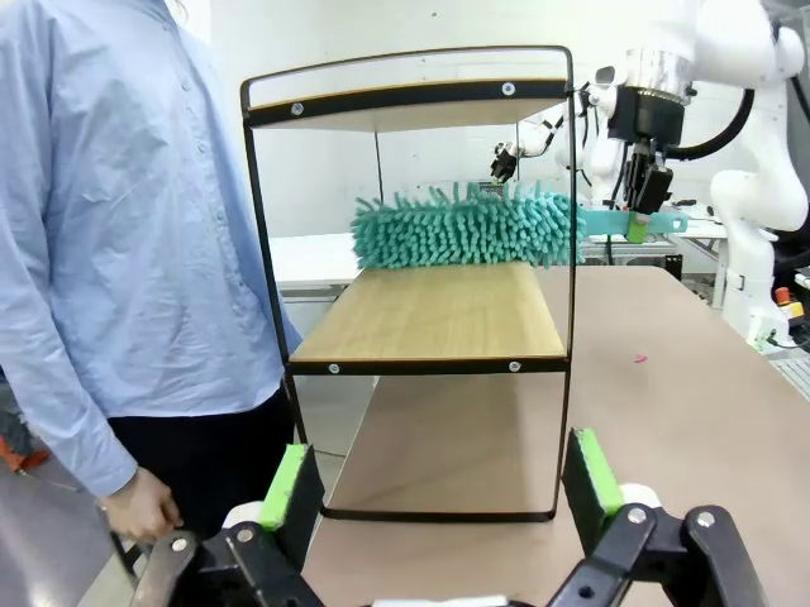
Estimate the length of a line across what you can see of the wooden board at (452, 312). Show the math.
Real span ≈ 19.3 cm
Edge pixels: (326, 315), (548, 310)
Apparent span = √((548 − 326)² + (315 − 310)²) = 222 px
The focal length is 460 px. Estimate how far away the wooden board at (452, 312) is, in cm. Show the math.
Depth = focal length × real span / apparent span = 460 × 19.3 / 222 = 40.0 cm
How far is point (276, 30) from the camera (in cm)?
222.9
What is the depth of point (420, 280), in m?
0.47
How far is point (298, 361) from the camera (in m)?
0.33
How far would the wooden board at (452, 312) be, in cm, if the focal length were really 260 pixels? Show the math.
Depth = focal length × real span / apparent span = 260 × 19.3 / 222 = 22.6 cm
